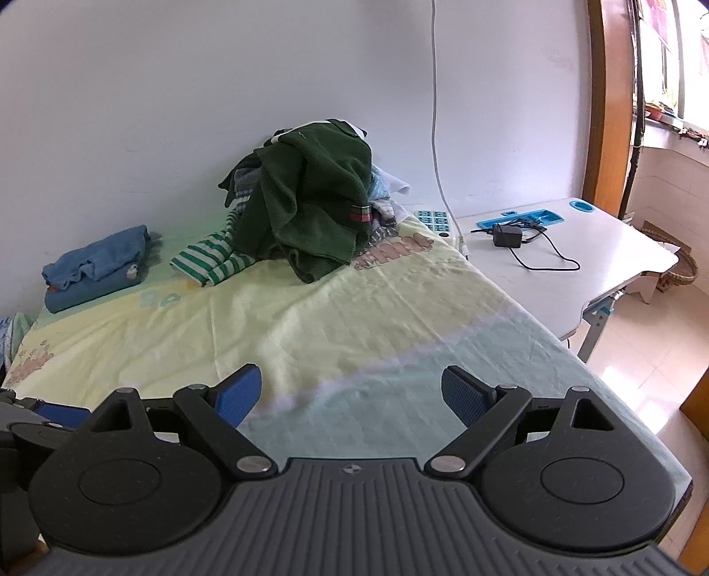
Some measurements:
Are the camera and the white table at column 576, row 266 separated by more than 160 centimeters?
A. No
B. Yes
A

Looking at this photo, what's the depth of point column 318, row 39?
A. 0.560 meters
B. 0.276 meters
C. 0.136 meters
A

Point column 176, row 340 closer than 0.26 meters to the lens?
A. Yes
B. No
B

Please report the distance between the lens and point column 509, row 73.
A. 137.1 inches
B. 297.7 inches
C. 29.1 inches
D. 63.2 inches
C

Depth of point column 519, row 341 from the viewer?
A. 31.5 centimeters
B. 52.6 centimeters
A

